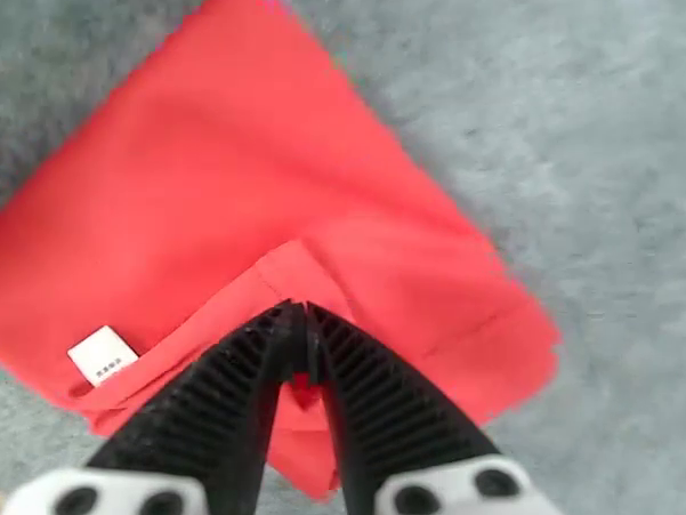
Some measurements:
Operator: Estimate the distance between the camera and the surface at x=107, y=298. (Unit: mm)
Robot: Roughly 188 millimeters from the viewpoint.
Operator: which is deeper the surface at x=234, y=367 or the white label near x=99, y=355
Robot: The white label near x=99, y=355, by depth.
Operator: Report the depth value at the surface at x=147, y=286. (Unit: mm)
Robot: Roughly 187 millimeters.
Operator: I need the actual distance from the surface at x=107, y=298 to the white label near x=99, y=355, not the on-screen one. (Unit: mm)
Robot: Just about 22 millimeters.
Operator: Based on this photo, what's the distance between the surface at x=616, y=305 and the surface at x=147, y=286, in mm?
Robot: 186 millimeters or so.
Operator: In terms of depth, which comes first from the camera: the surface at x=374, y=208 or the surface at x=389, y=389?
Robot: Pretty sure it's the surface at x=389, y=389.
